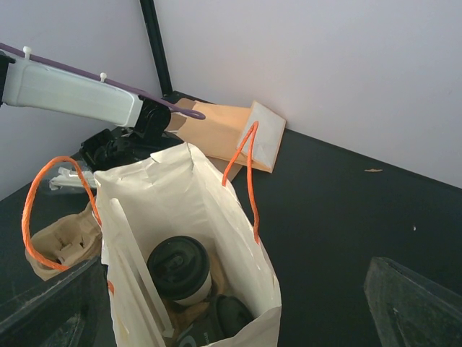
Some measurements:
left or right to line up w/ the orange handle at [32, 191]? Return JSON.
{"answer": "left"}
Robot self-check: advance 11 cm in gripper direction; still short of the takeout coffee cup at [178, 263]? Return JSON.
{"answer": true}
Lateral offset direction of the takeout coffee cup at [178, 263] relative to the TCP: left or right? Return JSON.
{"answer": "left"}
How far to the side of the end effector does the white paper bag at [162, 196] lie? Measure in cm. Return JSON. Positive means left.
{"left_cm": 9.2}
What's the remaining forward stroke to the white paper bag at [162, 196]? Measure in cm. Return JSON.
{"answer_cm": 24.3}
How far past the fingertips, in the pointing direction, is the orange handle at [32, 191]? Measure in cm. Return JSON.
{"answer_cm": 7.9}
